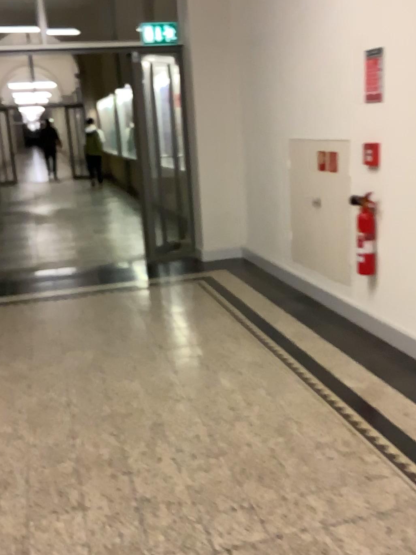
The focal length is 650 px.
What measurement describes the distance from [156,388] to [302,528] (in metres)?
1.46

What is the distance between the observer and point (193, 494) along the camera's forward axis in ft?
8.35

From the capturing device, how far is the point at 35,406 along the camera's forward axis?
3.42 meters

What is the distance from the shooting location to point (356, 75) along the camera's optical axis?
404 cm

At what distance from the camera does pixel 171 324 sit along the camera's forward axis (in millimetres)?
4729

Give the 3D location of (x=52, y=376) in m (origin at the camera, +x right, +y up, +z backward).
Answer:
(-0.90, -0.57, -3.82)

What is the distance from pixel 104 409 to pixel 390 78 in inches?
94.7

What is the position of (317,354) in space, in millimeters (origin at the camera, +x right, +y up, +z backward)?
(659, -466, -3936)

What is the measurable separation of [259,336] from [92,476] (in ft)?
6.15

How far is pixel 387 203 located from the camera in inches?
151

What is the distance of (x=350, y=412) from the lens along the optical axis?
313 cm

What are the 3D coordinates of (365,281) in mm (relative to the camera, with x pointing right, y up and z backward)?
(1006, -28, -4150)

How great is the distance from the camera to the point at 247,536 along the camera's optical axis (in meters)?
2.25

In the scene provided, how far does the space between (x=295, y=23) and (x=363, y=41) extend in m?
1.00

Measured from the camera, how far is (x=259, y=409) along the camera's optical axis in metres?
3.23

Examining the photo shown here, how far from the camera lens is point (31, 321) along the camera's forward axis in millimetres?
4944
